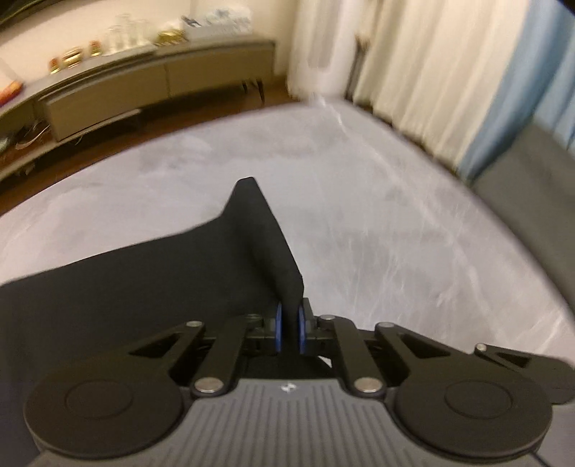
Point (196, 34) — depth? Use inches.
41.4 in

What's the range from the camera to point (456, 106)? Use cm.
112.9 cm

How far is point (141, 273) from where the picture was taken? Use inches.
7.9 in

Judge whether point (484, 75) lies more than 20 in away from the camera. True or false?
true

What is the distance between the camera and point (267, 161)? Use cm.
31.9 cm

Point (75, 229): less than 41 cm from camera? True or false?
true

